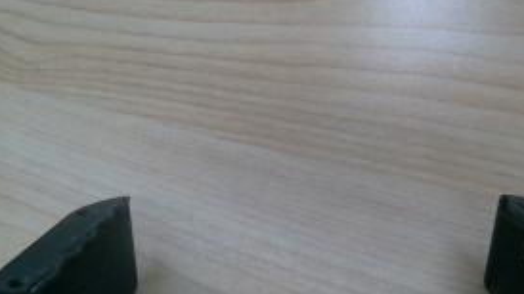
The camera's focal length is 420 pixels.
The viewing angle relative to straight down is 35°.
